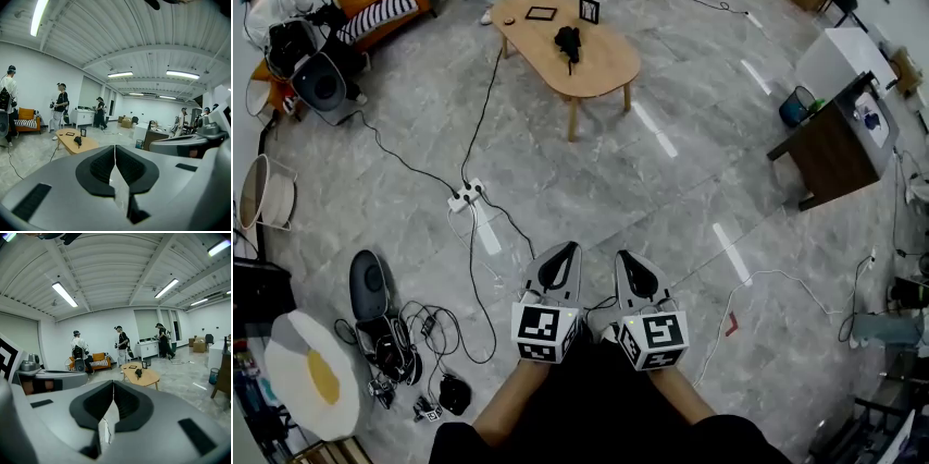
From where the camera stands, is the surface at x=162, y=295 or the table seen at x=150, y=377 closer?
[A] the table seen at x=150, y=377
[B] the surface at x=162, y=295
A
Quick one: depth of the surface at x=164, y=373?
[A] 0.15 m
[B] 0.32 m
[C] 1.53 m
[D] 0.70 m
C
Where along the depth axis is the umbrella seen at x=138, y=373, counting from the camera?
[A] 0.72 m
[B] 0.50 m
[C] 1.04 m
C
is the surface at x=120, y=302 more distant from the lens than the surface at x=164, y=333
[A] No
[B] Yes
B
Could you estimate how far the surface at x=60, y=355 is from the camera?
[A] 1.45 m
[B] 5.21 m
[C] 2.75 m
[D] 9.87 m
C
Estimate depth: the surface at x=134, y=316.
[A] 1.03 m
[B] 3.09 m
[C] 5.36 m
[D] 1.79 m
B
Please report the distance between the lens and the surface at x=101, y=345.
[A] 3.00 m
[B] 2.12 m
[C] 1.49 m
[D] 4.26 m
A
Based on this photo, what's the distance between the umbrella seen at x=138, y=373 and the surface at x=120, y=302?
[A] 1.01 m
[B] 1.76 m
[C] 0.58 m
[D] 3.08 m
D
